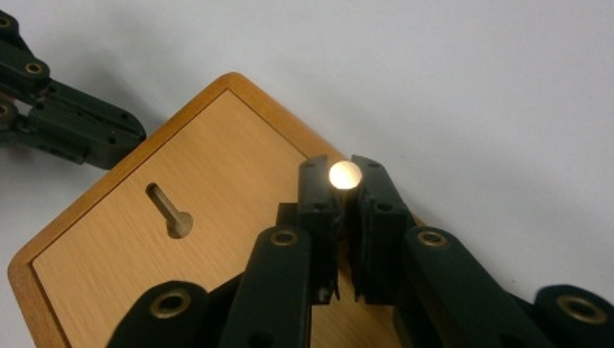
Q1. How much distance lies between the small round peg near (345, 174) and the surface at (529, 41), point to point?
A1. approximately 143 mm

Q2. what depth is the surface at (250, 92) at
A2. approximately 131 mm

Q3. Which is nearer in depth, the small round peg near (345, 174) or the surface at (529, 41)?
A3. the small round peg near (345, 174)

